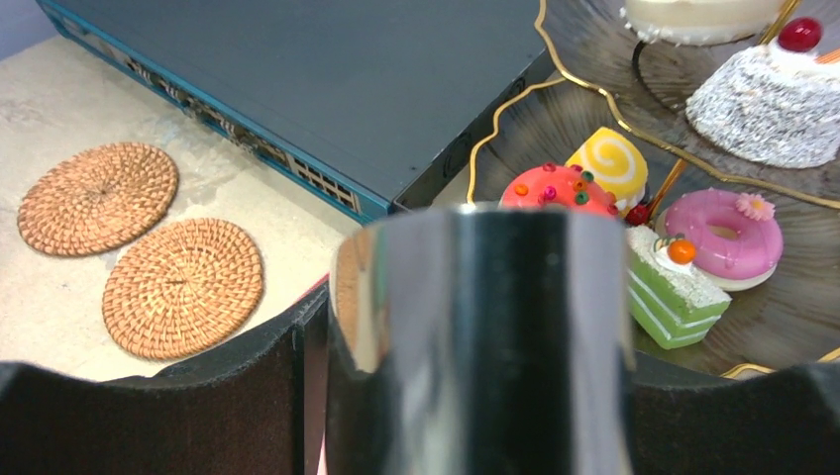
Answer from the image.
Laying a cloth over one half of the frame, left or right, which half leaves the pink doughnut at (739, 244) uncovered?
left
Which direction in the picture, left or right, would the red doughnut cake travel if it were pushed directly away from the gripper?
right
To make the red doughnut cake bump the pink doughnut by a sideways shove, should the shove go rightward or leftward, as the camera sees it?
rightward
